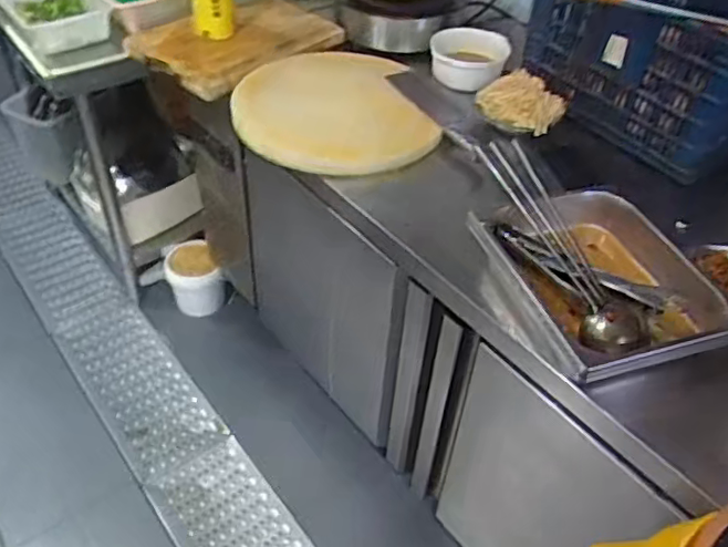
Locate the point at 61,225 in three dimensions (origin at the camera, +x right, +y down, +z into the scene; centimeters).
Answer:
(-97.5, -15.5, 217.0)

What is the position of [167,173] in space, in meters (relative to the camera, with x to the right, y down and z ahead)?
(-0.548, -0.279, 1.878)

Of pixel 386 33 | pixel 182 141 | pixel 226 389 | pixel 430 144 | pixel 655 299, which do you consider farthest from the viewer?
pixel 182 141

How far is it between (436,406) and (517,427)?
175 mm

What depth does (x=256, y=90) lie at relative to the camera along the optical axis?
1.196m

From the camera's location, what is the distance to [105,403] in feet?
5.538

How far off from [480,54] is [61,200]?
153.6 cm

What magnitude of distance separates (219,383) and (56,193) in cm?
98.6

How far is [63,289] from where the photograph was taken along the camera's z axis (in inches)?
77.62

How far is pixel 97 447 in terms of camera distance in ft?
5.306

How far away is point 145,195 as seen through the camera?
1818 millimetres

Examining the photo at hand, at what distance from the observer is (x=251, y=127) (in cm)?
114.6

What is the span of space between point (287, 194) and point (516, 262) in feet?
1.662

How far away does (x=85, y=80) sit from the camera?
149.0 centimetres

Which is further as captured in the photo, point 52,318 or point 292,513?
point 52,318

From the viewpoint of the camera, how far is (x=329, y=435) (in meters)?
1.679

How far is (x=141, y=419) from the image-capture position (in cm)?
165.8

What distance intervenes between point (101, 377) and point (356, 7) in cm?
111.2

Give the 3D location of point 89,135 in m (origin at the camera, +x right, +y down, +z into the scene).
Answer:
(-0.634, -0.318, 1.553)

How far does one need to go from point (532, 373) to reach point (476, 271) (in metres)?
0.171

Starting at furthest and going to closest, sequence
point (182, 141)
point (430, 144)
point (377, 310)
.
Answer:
point (182, 141) > point (377, 310) > point (430, 144)

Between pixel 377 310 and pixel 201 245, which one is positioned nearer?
pixel 377 310

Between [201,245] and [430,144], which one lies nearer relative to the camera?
[430,144]
